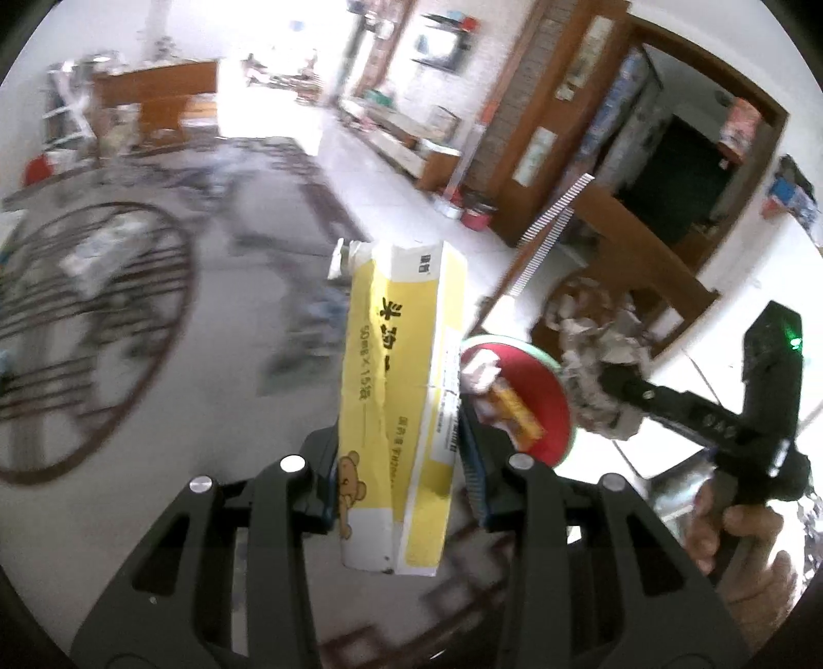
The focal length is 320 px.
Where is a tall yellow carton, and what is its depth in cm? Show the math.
Position in the image: (401, 391)
Opposite edges: (340, 402), (455, 411)
Apparent size = √((455 - 340)² + (411 - 402)²) = 115 px
Physical size ≈ 3.5 cm
Distance = focal length · physical size / apparent size = 320 · 3.5 / 115 = 9.7 cm
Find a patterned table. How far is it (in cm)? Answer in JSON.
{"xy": [216, 330], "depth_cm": 24.9}
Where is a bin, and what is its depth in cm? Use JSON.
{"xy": [540, 381], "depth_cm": 47.9}
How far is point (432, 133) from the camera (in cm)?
251.3
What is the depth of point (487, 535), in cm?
20.4
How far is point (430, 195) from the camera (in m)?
2.44
